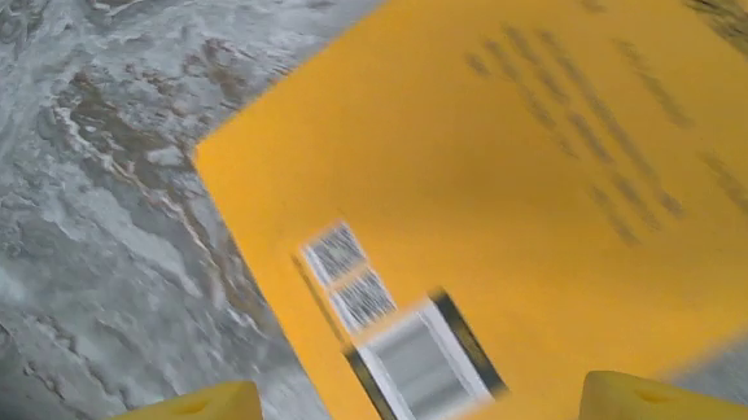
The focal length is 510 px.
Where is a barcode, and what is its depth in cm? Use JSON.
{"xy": [362, 301], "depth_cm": 15.9}
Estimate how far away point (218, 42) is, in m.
0.205
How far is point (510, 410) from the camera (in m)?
0.148
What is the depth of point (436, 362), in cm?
15.3
